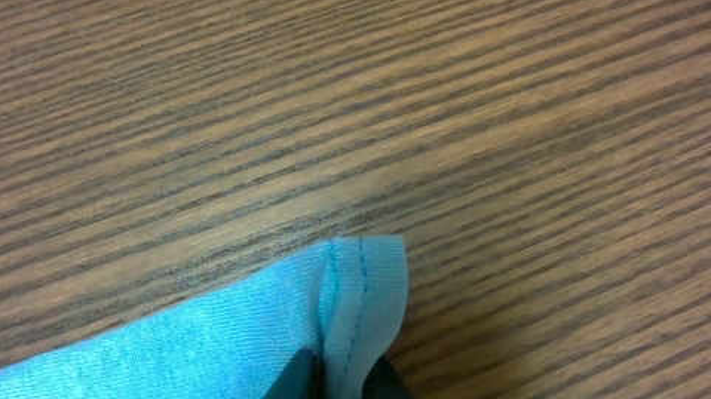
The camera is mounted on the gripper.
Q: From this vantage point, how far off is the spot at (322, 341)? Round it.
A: I'd say 10 cm.
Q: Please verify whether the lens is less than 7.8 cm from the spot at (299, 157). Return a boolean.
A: False
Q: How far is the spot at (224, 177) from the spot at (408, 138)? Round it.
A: About 4 cm, straight-line.
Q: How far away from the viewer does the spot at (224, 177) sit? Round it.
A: Maybe 11 cm.
